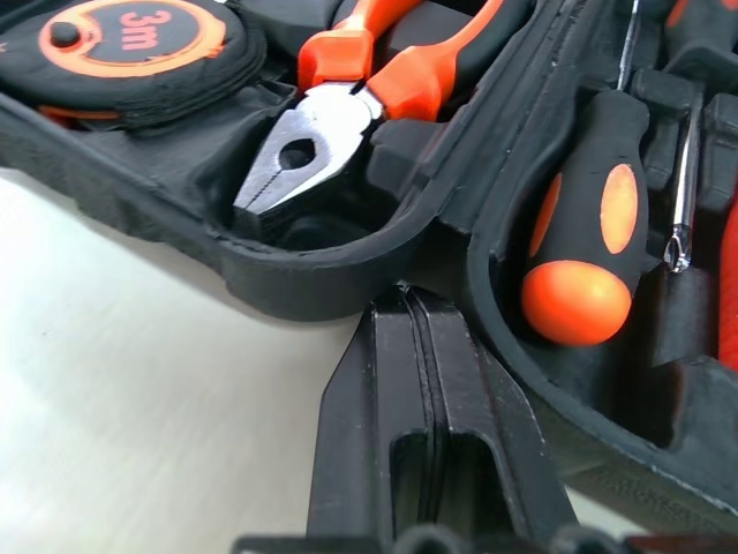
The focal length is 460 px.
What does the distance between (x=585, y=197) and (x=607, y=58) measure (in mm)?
67

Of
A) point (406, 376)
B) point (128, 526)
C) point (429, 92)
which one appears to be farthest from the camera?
point (429, 92)

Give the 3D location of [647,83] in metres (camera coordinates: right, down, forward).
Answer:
(0.080, -0.056, 0.127)

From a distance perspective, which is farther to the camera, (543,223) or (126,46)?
(126,46)

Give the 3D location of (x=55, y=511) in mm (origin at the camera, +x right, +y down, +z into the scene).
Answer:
(-56, 42, 82)

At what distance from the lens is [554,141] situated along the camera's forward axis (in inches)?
4.19

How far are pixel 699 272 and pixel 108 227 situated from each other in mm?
142

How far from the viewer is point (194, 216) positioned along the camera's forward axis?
0.08 meters

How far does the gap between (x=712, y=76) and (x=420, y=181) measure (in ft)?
0.38

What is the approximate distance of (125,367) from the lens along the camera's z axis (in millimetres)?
99

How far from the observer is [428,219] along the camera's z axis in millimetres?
82

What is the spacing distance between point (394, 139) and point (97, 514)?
9.2 cm

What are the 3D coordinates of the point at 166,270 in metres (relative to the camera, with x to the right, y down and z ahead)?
(-0.049, -0.002, 0.112)

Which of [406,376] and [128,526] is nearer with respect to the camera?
[406,376]

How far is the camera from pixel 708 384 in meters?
0.07

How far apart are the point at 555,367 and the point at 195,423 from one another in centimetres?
7.3

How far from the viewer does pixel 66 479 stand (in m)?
0.09

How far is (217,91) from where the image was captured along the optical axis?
116mm

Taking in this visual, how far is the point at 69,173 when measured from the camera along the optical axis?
0.303ft

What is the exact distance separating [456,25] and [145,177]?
0.10 meters

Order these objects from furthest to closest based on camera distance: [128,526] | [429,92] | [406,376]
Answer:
[429,92]
[128,526]
[406,376]

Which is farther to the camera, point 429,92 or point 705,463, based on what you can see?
point 429,92

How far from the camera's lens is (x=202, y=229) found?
0.269ft
